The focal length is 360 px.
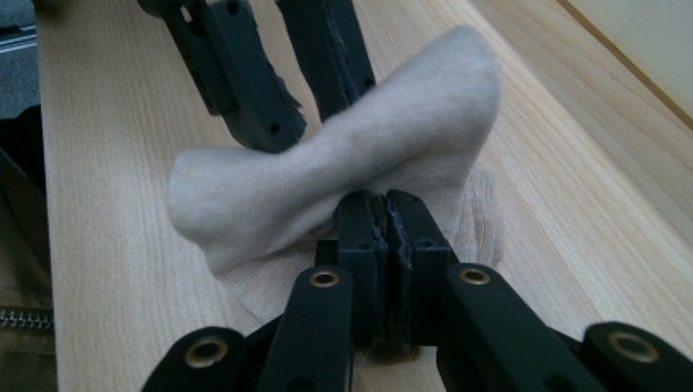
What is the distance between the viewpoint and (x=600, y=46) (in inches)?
6.59

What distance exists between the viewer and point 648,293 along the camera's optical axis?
4.55 inches

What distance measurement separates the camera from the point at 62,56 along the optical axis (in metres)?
0.156

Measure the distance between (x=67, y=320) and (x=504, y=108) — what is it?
0.571 feet

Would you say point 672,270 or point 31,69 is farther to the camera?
point 31,69

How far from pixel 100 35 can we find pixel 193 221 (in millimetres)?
146

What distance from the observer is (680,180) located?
0.444 ft

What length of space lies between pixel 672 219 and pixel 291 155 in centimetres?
14.1

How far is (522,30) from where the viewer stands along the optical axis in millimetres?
171

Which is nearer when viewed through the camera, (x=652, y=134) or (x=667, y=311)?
(x=667, y=311)

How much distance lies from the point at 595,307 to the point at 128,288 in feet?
0.490

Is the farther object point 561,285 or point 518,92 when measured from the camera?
point 518,92

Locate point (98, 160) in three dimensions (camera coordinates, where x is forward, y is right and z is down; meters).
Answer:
(0.133, -0.093, -0.013)

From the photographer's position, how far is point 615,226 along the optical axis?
0.414 ft

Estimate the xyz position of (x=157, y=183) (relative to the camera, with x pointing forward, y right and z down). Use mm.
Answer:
(129, -69, -4)

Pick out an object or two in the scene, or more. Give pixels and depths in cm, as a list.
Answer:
- sock [344,185]: 8.0 cm

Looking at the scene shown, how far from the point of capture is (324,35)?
0.312 ft

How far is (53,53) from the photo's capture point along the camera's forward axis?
157 millimetres
